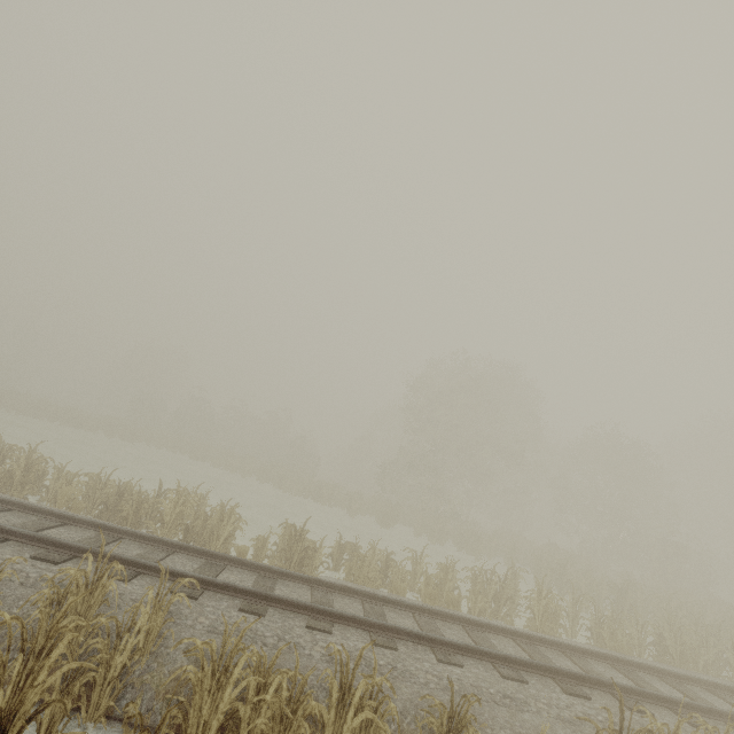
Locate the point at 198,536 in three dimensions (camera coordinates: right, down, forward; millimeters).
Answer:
(-5000, 5034, 10922)

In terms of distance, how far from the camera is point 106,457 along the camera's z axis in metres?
26.1

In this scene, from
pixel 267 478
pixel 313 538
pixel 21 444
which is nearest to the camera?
pixel 313 538

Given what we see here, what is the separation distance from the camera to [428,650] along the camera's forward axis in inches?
272

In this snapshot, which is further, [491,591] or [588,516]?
[588,516]

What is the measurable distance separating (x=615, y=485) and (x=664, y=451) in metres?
14.8

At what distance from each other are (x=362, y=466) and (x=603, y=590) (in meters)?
31.4

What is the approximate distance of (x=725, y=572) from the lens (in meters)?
31.1

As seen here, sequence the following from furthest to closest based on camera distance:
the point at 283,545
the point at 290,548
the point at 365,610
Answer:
1. the point at 283,545
2. the point at 290,548
3. the point at 365,610

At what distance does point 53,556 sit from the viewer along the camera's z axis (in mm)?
6469

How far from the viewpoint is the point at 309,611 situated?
6.95 metres

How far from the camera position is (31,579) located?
585 cm

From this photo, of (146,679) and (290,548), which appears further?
(290,548)

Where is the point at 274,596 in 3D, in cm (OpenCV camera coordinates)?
(-174, 434, 693)

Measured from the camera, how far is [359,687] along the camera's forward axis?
13.8ft

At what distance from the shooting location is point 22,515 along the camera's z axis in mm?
8094

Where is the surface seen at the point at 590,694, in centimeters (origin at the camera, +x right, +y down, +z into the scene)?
(422, 619, 694)

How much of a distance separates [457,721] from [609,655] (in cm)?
656

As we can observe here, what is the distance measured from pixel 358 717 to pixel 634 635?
1180 cm

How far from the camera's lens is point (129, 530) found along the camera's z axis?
8.28 metres

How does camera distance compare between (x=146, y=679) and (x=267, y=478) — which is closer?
(x=146, y=679)
